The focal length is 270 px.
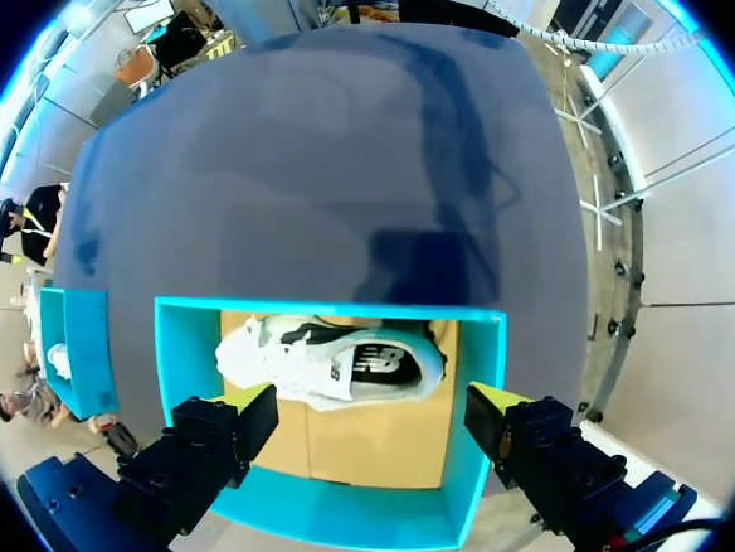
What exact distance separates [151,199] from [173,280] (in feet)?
0.690

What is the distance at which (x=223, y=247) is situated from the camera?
0.386 meters

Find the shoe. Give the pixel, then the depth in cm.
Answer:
(330, 363), 24.8 cm

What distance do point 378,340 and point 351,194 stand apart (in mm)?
220

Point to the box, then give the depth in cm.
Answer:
(349, 513), 25.6 cm

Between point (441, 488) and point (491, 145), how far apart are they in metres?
0.558

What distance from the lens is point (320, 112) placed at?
1.294 feet

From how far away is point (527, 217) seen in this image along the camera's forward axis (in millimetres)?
347

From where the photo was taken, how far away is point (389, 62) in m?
0.396

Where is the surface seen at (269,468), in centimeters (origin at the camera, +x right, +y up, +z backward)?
(-16.6, -31.8, -33.8)

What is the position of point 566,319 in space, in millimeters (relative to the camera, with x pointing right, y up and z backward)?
(310, -65, -325)

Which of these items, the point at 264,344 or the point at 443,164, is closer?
the point at 264,344

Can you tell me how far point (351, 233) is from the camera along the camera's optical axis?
14.47 inches

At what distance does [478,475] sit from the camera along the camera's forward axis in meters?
0.193

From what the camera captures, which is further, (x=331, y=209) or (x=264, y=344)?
(x=331, y=209)

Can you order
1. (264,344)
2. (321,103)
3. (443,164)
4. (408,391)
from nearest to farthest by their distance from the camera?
(408,391)
(264,344)
(443,164)
(321,103)

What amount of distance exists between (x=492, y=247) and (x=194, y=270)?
0.477 meters

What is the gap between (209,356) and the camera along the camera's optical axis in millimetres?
335

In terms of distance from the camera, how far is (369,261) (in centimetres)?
36.2
